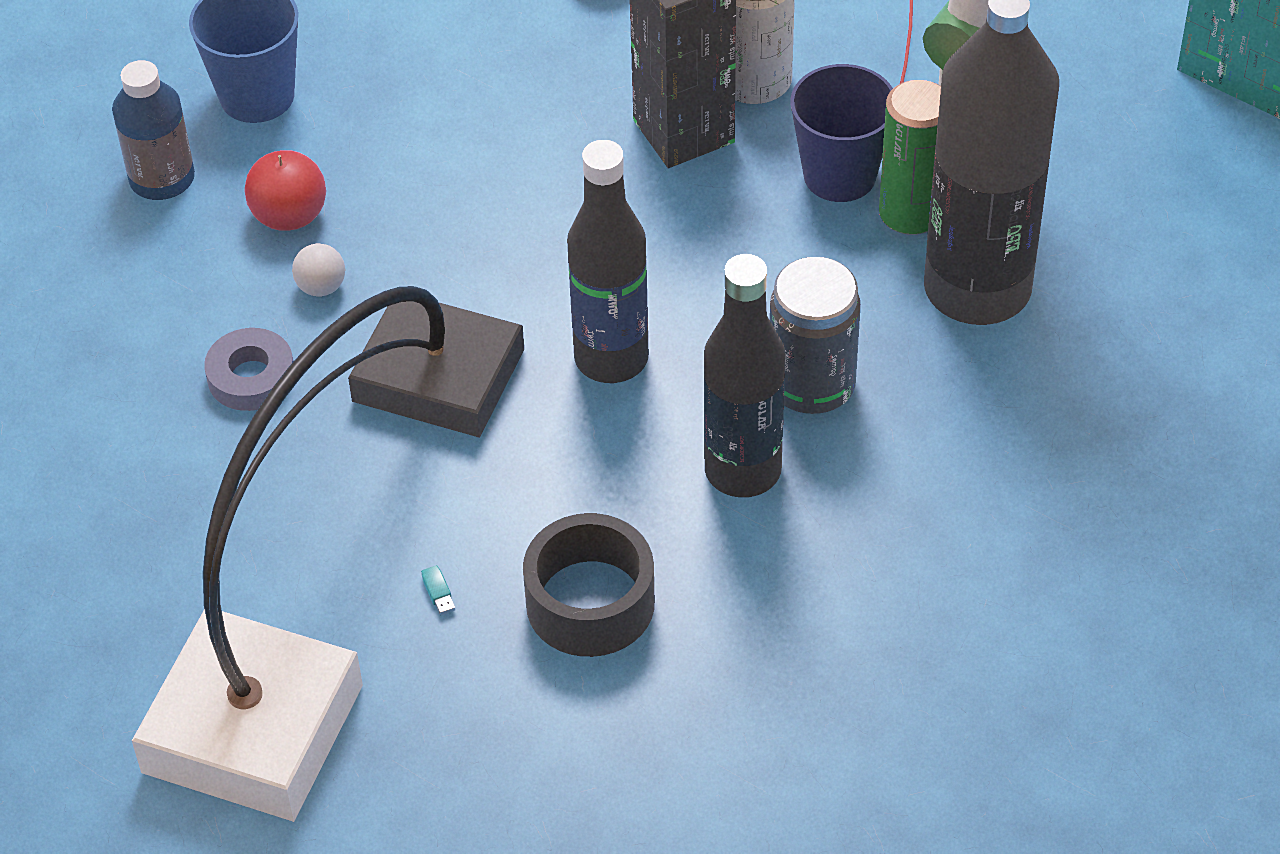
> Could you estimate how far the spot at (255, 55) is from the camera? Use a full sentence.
The distance from the camera to the spot at (255, 55) is 7.8ft.
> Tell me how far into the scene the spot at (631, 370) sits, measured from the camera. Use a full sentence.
The spot at (631, 370) has a depth from the camera of 7.5ft.
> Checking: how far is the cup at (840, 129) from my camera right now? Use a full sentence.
From where the picture was taken, the cup at (840, 129) is about 7.9ft away.
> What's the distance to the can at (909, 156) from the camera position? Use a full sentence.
The can at (909, 156) sits 7.5ft from the camera.
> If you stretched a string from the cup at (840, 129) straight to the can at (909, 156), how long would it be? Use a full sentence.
distance from the cup at (840, 129) to the can at (909, 156) is roughly 0.4ft
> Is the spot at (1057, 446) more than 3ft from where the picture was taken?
yep
